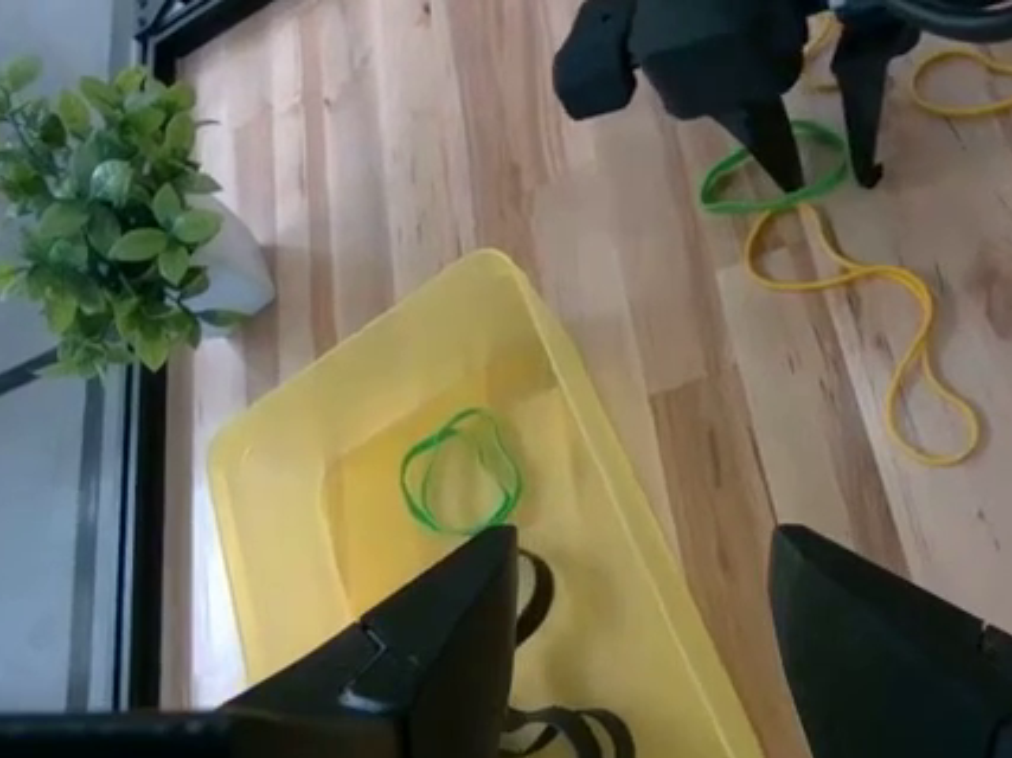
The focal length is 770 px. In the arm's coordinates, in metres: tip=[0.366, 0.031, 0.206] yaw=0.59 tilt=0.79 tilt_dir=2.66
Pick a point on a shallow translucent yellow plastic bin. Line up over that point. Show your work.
Shallow translucent yellow plastic bin: pixel (470, 347)
Going straight down, the gripper lands at: (860, 643)
Offset right in the image: about -0.168 m
Offset up in the image: about 0.147 m
Image right, in the arm's axes = (cos(yaw), sin(yaw)) = (cos(0.59), sin(0.59)) = (0.831, 0.556)
Image up, in the arm's axes = (-sin(yaw), cos(yaw)) = (-0.556, 0.831)
Move = offset right * image right + offset up * image up = -0.168 * (0.831, 0.556) + 0.147 * (-0.556, 0.831) = (-0.221, 0.029) m
Target = tip + move = (0.366, 0.031) + (-0.221, 0.029) = (0.145, 0.060) m
Length of the move = sqrt((-0.221)^2 + 0.029^2) = 0.223 m
Already lined up (within 0.02 m)? 0.223 >= 0.02, so no
